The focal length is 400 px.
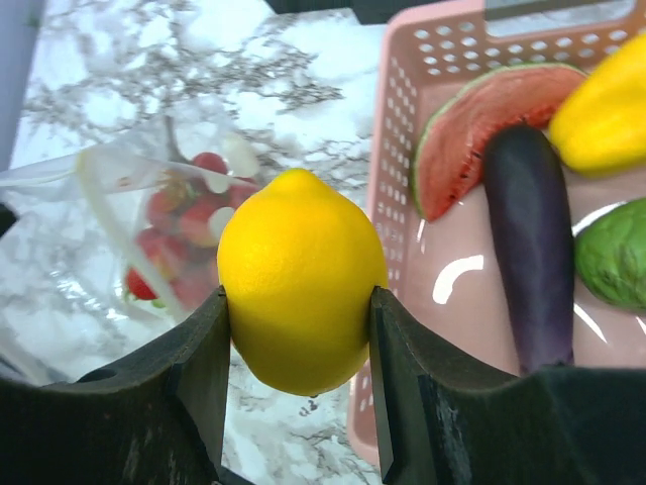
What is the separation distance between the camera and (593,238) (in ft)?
0.759

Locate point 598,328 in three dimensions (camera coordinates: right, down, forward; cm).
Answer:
(18.7, 5.7, 26.9)

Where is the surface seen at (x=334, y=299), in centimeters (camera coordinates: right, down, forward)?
(0.3, 1.8, 12.9)

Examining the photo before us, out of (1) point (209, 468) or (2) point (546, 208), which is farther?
(2) point (546, 208)

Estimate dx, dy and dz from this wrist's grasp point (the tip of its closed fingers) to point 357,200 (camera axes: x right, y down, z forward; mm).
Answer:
(34, -60, 207)

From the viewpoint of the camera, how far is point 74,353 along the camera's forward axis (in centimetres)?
50.4

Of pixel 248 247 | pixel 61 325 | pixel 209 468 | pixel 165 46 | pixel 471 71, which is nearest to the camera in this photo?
pixel 209 468

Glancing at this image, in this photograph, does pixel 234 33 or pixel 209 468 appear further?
pixel 234 33

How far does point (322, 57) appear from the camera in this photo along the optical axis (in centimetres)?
38.6

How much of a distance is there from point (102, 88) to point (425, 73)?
0.445 metres

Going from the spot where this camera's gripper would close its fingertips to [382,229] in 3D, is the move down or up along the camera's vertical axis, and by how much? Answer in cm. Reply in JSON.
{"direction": "up", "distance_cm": 3.0}

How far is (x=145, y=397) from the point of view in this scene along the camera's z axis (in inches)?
2.35

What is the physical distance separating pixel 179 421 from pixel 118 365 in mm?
18

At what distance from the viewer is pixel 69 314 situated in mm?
516

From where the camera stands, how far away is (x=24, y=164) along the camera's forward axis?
0.593 m

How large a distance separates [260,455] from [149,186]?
276mm

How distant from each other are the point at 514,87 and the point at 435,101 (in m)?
0.069

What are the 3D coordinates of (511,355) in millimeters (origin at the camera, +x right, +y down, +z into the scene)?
(136, 81, 289)

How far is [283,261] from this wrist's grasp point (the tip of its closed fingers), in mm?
28

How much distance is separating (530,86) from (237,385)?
0.278 metres

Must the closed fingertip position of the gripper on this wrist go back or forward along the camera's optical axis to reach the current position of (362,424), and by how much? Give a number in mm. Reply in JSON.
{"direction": "forward", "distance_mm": 109}

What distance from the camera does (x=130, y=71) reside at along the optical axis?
50.8cm

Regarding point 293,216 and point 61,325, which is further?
point 61,325

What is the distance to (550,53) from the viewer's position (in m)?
0.272

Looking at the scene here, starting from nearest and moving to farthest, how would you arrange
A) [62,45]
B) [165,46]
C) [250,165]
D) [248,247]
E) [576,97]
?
[248,247]
[576,97]
[250,165]
[165,46]
[62,45]

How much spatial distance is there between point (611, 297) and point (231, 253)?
22.0 centimetres

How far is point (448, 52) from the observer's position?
286mm
